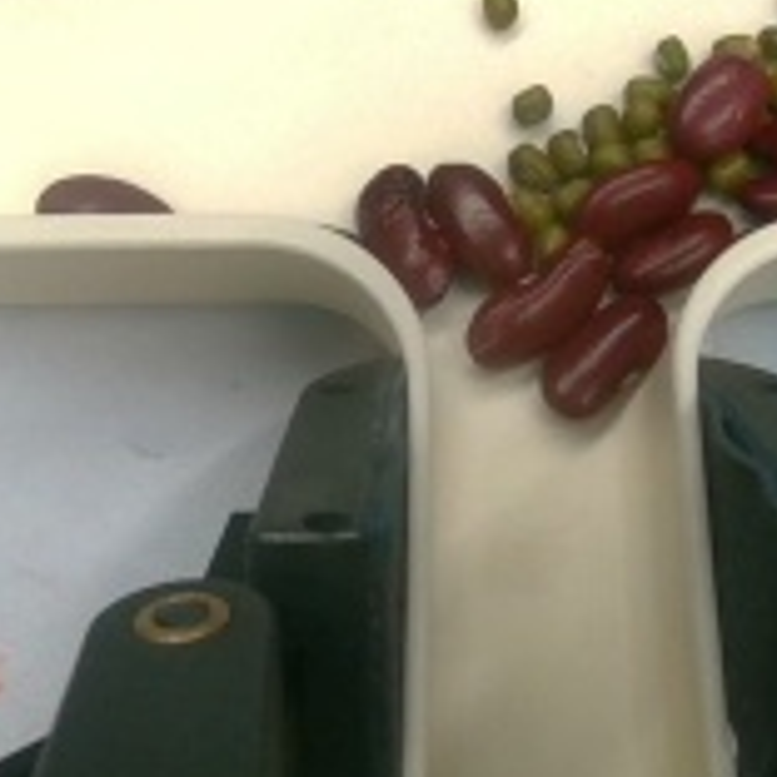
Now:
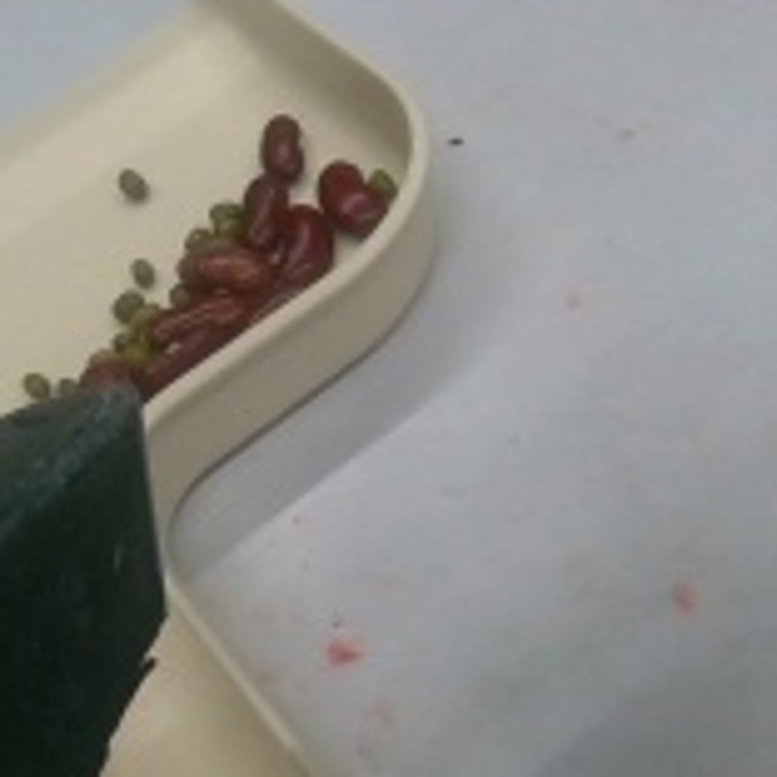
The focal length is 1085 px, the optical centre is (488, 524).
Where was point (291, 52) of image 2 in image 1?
out of view
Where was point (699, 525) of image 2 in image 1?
[471, 543]
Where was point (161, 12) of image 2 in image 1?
out of view
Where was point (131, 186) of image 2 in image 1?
out of view
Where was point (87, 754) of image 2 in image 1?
on the gripper
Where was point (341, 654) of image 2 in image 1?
out of view
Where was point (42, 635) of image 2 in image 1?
on the gripper
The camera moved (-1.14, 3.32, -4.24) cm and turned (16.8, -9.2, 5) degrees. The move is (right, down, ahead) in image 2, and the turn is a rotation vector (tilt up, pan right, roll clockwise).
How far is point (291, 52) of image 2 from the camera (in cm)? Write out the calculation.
In image 1: out of view, so can't triangulate
Depth by eye ≈ 20.1 cm
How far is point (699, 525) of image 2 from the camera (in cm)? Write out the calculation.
In image 1: (471, 543)
Lens distortion: small
Corrected for the turn = (471, 543) rotated by (-16.8, 9.2, -5) degrees = (667, 868)
Parallax in y = 868 - 525 = 343 px
Pixels from centre = 868 - 524 = 344 px
Depth = (focal length · move down - pixels from centre · move ahead) / parallax = (1085 · 3.32 - 344 · (-4.24)) / 343 = (3602.2 - (-1458.56)) / 343 = 5060.76 / 343 = 14.8 cm
